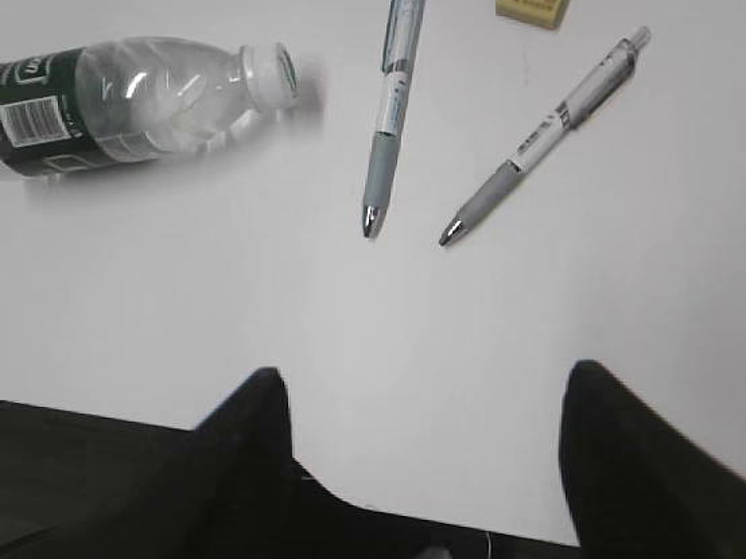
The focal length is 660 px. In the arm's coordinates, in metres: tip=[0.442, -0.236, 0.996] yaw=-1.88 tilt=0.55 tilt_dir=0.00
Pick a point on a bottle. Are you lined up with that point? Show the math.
Bottle: pixel (150, 96)
Where the gripper would land: (497, 365)
Offset right in the image ~ -0.161 m
Offset up in the image ~ 0.132 m
Image right, in the arm's axes = (cos(yaw), sin(yaw)) = (cos(-1.88), sin(-1.88)) = (-0.304, -0.953)
Image up, in the arm's axes = (-sin(yaw), cos(yaw)) = (0.953, -0.304)
Move = offset right * image right + offset up * image up = -0.161 * (-0.304, -0.953) + 0.132 * (0.953, -0.304) = (0.175, 0.113) m
New position = tip + move = (0.442, -0.236) + (0.175, 0.113) = (0.617, -0.123) m
Distance to move = sqrt(0.175**2 + 0.113**2) = 0.208 m
Lined up (within 0.02 m)? 0.208 >= 0.02, so no
